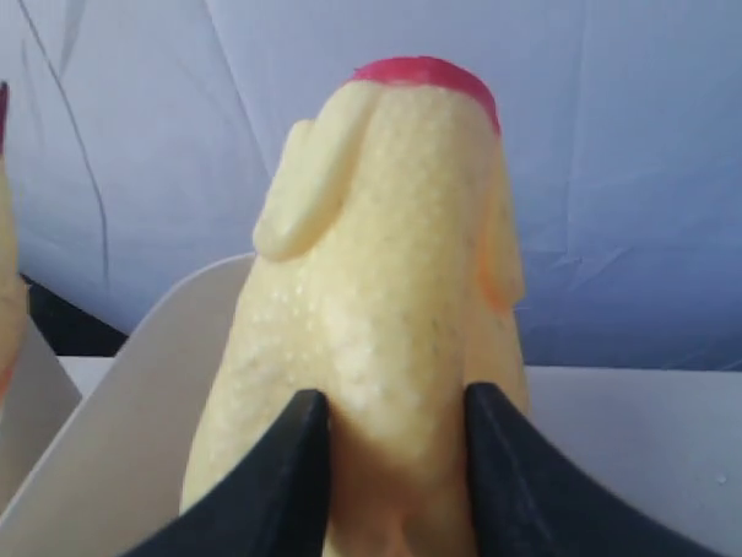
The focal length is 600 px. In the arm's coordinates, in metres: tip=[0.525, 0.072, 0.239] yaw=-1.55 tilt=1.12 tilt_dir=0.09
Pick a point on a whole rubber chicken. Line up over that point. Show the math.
Whole rubber chicken: at (383, 288)
Spot straight below the gripper: (398, 439)
Error right in the picture ≈ -0.001 m
Error up in the picture ≈ 0.016 m
Picture right, in the arm's axes = (cos(yaw), sin(yaw)) = (cos(-1.55), sin(-1.55)) = (0.021, -1.000)
Picture up, in the arm's axes = (-sin(yaw), cos(yaw)) = (1.000, 0.021)
Move = error right × picture right + error up × picture up = -0.001 × (0.021, -1.000) + 0.016 × (1.000, 0.021) = (0.016, 0.001) m
Goal = tip + move = (0.525, 0.072) + (0.016, 0.001) = (0.541, 0.073) m
Distance to move = √(0.016² + 0.001²) = 0.016 m
Lined up before the move (within 0.02 m)? 0.016 < 0.02, so yes
